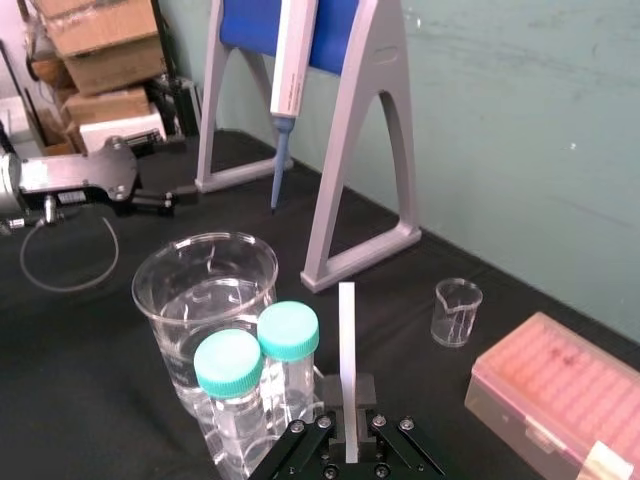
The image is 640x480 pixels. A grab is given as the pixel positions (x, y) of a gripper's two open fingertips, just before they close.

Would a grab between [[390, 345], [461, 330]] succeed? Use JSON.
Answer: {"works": false, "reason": "finger_hits_object"}

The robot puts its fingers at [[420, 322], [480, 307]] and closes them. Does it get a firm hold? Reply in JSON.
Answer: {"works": true}

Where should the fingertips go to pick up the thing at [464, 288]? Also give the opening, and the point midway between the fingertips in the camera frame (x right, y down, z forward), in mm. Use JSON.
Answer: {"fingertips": [[420, 308], [486, 327]], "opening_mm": 60, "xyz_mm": [117, 65, 357]}

